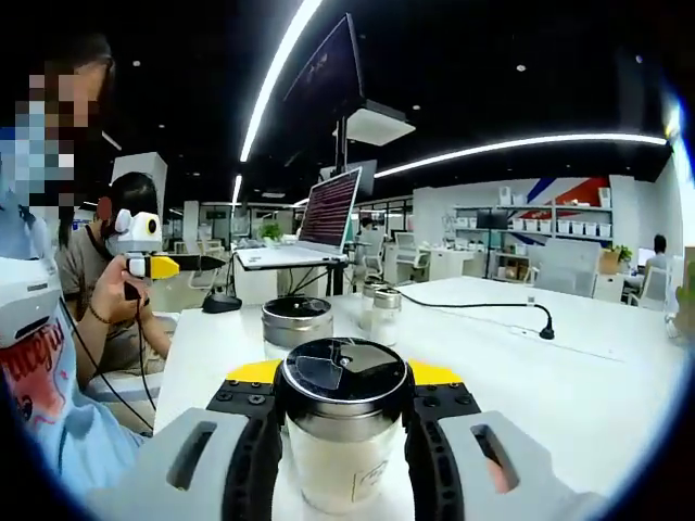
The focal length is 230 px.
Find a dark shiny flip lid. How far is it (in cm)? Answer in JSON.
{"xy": [342, 375], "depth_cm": 8.6}
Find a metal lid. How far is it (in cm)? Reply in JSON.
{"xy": [298, 321], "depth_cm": 14.6}
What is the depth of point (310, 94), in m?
0.618
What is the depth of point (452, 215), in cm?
483.7
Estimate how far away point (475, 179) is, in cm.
450.0
